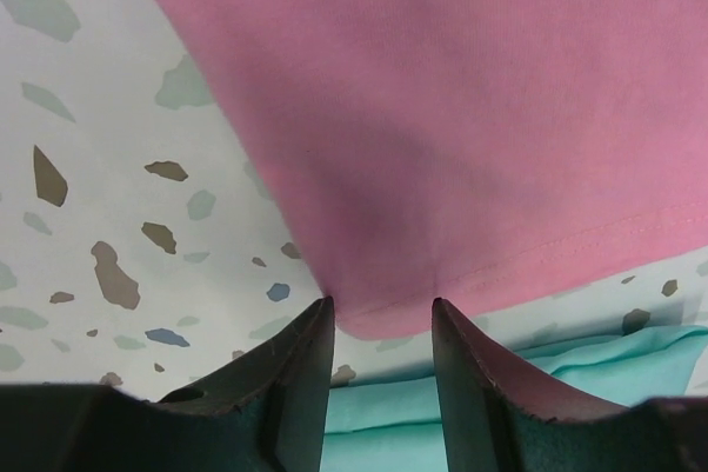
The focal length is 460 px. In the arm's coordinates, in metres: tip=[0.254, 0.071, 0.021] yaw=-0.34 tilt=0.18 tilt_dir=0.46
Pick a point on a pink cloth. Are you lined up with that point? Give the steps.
Pink cloth: at (487, 135)
Where the gripper would land: (377, 283)
Offset right in the image ≈ 0.031 m
Offset up in the image ≈ 0.053 m
Image right, in the arm's axes = (cos(yaw), sin(yaw)) = (cos(-0.34), sin(-0.34)) = (0.943, -0.333)
Image up, in the arm's axes = (-sin(yaw), cos(yaw)) = (0.333, 0.943)
Move = offset right * image right + offset up * image up = 0.031 * (0.943, -0.333) + 0.053 * (0.333, 0.943) = (0.047, 0.040) m
New position = tip + move = (0.254, 0.071) + (0.047, 0.040) = (0.301, 0.111) m
Distance to move = sqrt(0.047^2 + 0.040^2) = 0.062 m
Lined up (within 0.02 m)? 0.062 >= 0.02, so no
